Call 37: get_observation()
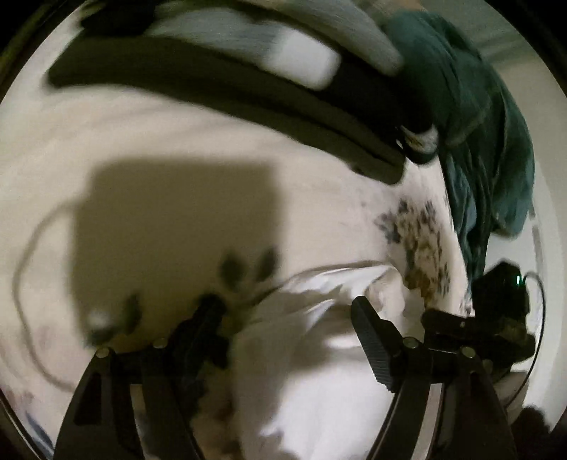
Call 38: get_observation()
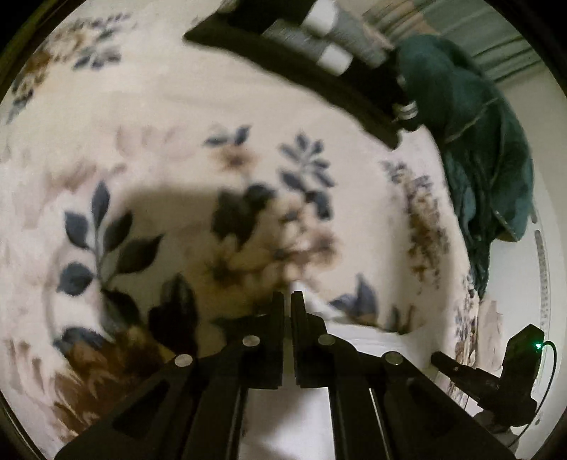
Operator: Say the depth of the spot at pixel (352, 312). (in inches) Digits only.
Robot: 8.0
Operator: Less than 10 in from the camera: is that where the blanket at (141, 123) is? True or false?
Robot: true
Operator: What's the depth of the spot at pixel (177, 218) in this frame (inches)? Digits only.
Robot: 5.6
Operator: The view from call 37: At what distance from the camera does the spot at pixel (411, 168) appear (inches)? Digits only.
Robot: 12.1
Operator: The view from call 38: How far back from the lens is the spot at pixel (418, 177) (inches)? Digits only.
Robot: 14.0
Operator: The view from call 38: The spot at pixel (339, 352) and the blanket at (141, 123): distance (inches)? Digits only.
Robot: 8.1
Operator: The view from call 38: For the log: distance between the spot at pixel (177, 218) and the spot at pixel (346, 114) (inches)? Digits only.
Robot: 10.4
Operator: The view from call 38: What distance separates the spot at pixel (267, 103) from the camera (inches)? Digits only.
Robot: 8.1
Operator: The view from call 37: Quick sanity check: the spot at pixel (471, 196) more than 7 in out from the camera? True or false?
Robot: true
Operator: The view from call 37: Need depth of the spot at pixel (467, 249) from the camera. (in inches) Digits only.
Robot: 17.6
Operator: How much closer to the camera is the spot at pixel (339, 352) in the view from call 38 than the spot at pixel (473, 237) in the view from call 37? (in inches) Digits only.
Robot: 15.0
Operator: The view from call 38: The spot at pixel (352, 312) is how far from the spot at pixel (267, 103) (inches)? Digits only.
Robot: 9.2
